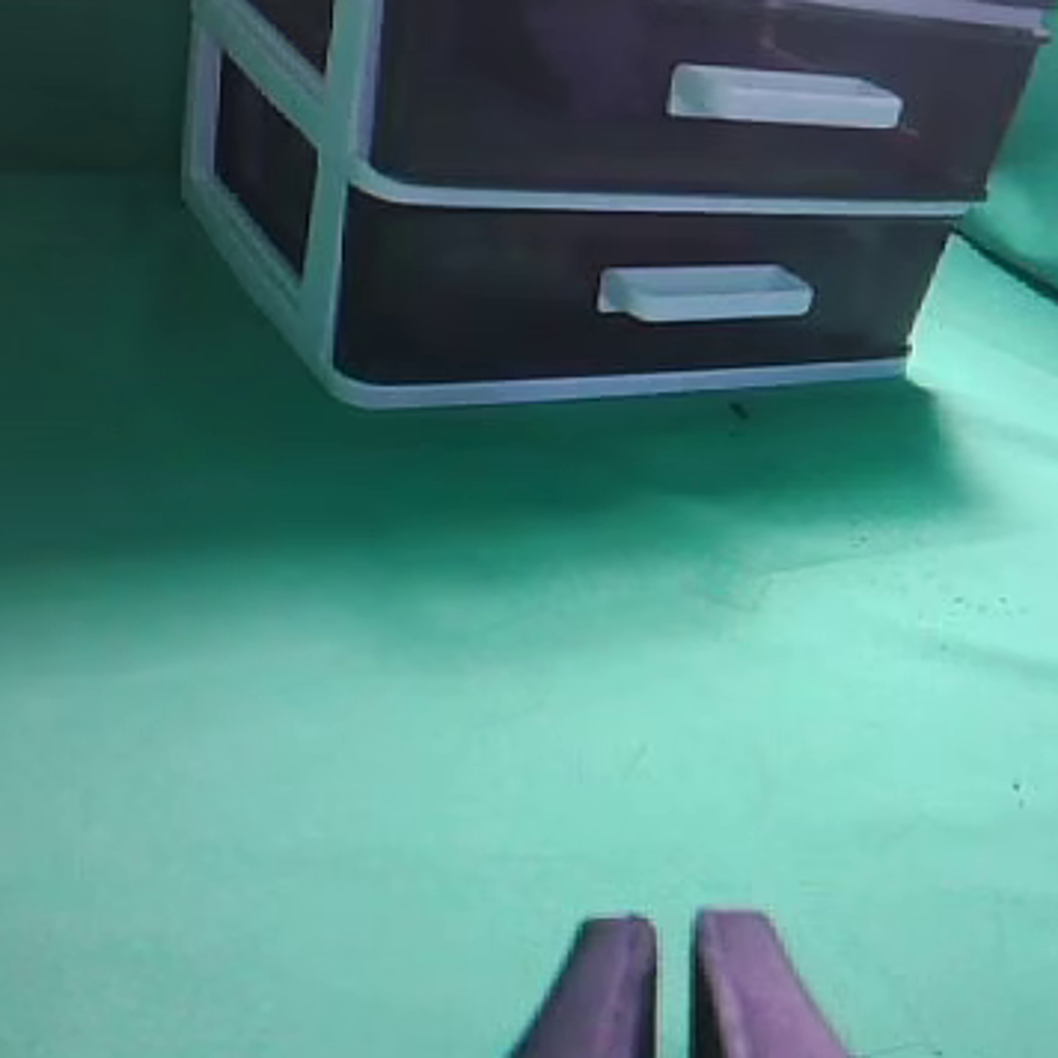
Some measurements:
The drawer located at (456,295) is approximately 8 centimetres in width.
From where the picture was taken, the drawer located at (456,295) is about 63 centimetres away.
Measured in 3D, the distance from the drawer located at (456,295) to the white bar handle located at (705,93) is 13 centimetres.
